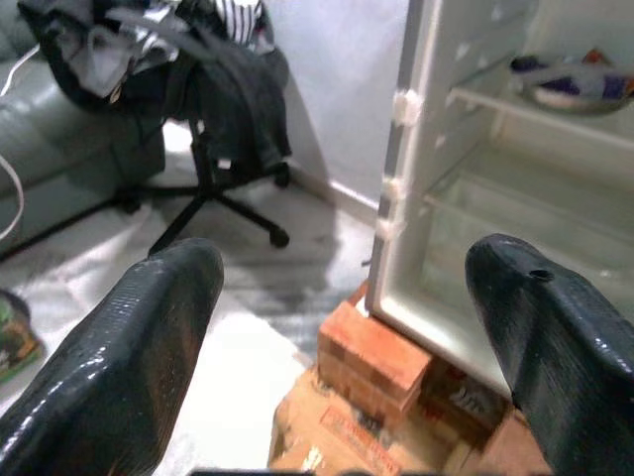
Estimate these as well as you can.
point (140, 61) vs point (246, 346) farther: point (246, 346)
point (377, 408)/point (204, 166) closer to camera: point (377, 408)
viewer distance to point (399, 127) (centimetres): 52
point (217, 426)-to-point (300, 309) depth gap (centimetres): 22
